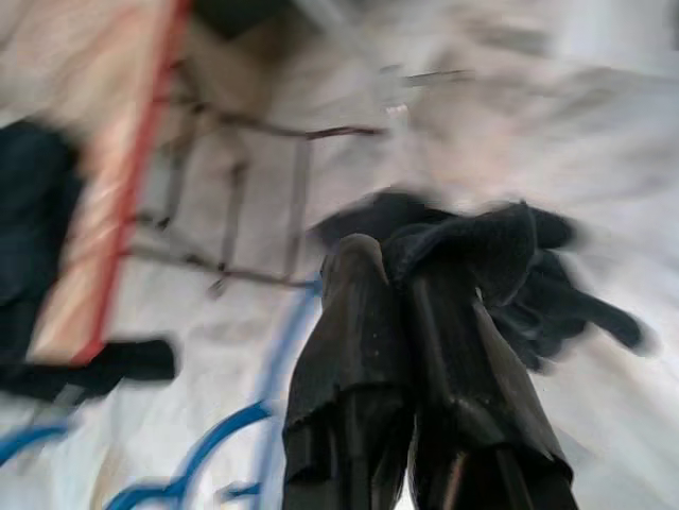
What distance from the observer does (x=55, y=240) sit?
1.709 ft

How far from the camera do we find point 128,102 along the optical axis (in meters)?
0.505

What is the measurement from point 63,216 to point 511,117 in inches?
33.51

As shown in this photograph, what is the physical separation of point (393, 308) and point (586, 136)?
94.8 centimetres

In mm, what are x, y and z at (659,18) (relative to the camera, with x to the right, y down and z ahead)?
(612, -445, 826)

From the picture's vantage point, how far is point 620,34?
85.0 cm

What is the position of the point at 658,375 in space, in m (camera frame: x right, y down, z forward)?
(0.535, 0.210, 0.721)

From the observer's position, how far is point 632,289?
77.9 cm

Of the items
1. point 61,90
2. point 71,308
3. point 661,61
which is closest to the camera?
point 71,308

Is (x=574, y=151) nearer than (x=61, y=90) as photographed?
No

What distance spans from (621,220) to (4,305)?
0.993m

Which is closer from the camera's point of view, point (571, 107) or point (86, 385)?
point (86, 385)

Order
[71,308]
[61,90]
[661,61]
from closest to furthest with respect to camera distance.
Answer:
[71,308] < [61,90] < [661,61]

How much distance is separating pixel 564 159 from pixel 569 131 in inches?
2.36

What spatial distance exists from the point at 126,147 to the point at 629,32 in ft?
3.086

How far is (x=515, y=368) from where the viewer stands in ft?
0.199

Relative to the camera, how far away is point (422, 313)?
6.4 centimetres

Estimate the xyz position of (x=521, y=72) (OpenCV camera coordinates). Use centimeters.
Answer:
(39.4, -38.7, 93.0)

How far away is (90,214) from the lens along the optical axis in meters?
0.495

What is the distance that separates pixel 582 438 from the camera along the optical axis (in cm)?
75.0

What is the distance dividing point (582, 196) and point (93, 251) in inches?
33.04

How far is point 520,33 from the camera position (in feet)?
3.114

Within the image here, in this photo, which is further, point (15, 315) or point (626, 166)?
point (626, 166)
